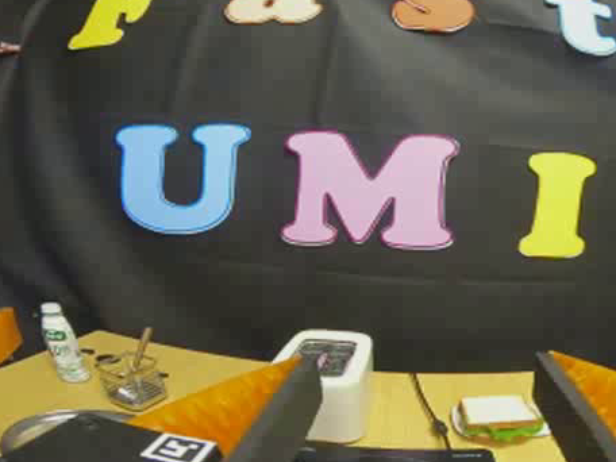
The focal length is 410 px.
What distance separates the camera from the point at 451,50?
2.591 feet

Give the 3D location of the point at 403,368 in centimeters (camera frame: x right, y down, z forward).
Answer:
(20.2, 36.0, 87.7)

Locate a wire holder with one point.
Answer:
(134, 377)

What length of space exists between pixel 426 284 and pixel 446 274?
50 millimetres

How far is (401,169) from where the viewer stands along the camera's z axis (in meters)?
0.837

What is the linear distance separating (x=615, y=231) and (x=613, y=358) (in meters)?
0.386

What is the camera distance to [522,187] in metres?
0.782

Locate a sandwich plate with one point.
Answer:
(499, 418)

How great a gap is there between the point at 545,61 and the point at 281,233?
0.753 m

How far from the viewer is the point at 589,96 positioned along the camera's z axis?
721mm

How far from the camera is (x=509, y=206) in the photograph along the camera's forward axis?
792 millimetres

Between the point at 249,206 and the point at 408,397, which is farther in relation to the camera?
the point at 249,206

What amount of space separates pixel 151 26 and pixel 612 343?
5.019 feet

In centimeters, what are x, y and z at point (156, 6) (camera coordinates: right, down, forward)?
(-48.4, -66.9, 88.0)

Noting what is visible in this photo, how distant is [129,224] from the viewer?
0.999m

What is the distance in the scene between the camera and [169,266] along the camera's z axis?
3.252 ft

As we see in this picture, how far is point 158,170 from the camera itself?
3.234ft
